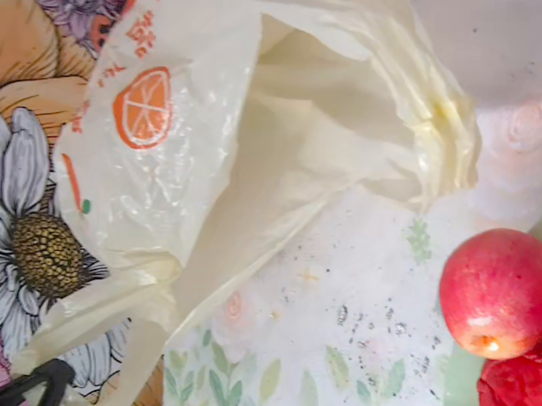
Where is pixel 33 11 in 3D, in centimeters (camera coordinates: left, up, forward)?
(27.8, 20.6, 75.5)

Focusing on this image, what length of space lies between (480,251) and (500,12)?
0.196m

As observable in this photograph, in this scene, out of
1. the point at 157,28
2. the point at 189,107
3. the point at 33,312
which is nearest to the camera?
the point at 189,107

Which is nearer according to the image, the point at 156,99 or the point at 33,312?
the point at 156,99

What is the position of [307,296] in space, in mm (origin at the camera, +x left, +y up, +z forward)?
(-37, -87, 495)

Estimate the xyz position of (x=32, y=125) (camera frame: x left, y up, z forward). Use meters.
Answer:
(0.287, 0.079, 0.739)

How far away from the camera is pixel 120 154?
0.344 m

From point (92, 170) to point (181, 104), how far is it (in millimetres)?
90

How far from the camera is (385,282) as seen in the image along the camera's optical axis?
415mm

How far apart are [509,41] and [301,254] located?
25.8cm

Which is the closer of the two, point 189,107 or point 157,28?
point 189,107

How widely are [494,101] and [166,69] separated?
21.2 cm

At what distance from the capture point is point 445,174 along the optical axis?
251mm

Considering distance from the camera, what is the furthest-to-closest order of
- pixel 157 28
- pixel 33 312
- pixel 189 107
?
1. pixel 33 312
2. pixel 157 28
3. pixel 189 107

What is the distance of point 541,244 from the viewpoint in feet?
0.760

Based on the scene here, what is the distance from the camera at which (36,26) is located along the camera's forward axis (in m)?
0.756

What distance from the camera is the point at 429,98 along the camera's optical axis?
0.238 meters

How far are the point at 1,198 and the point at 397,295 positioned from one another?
1.733 ft

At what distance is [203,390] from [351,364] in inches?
10.85

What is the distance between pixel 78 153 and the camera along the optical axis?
0.376m

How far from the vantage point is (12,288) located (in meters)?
0.707

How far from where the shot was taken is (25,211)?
2.375 ft
